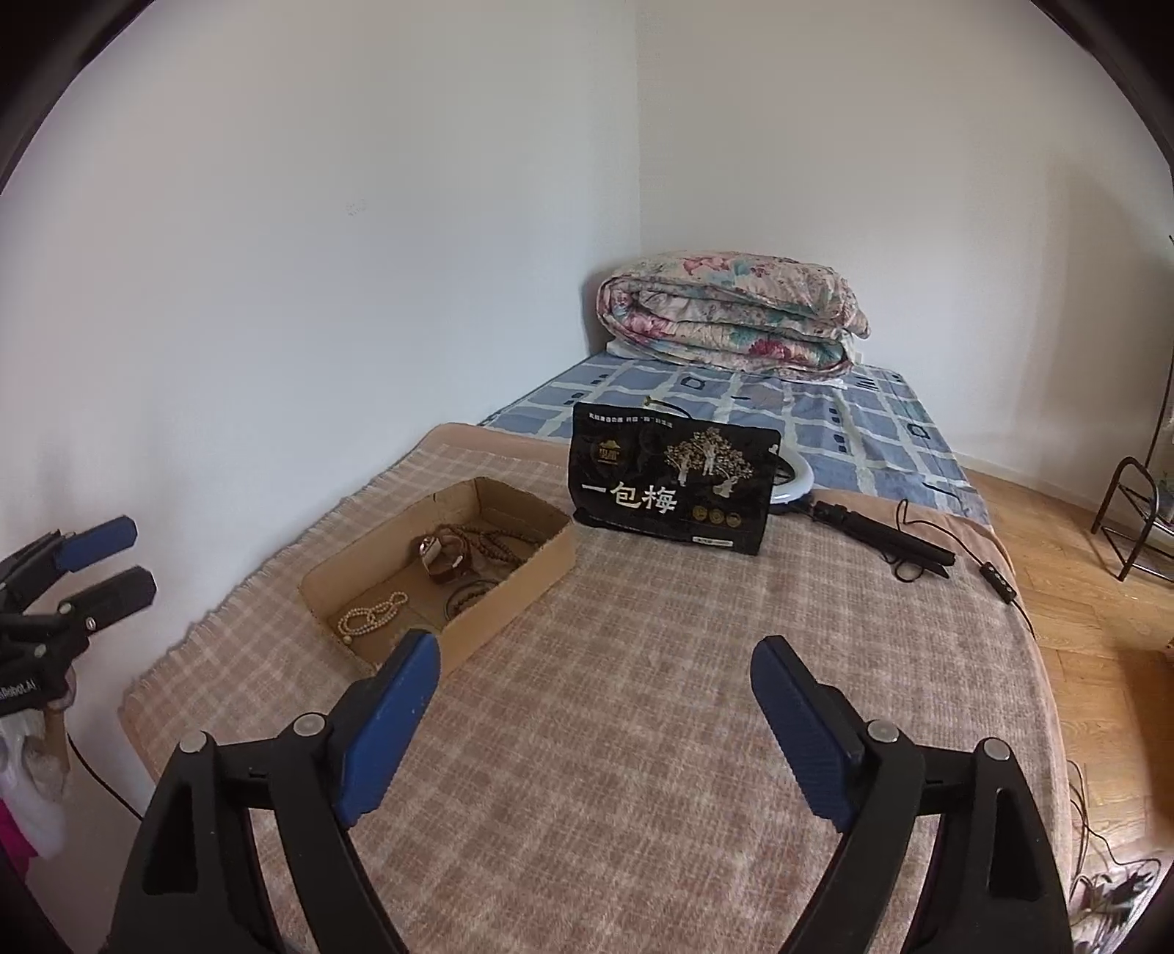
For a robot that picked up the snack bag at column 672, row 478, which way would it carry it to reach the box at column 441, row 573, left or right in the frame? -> Left.
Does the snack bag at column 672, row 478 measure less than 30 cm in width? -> Yes.
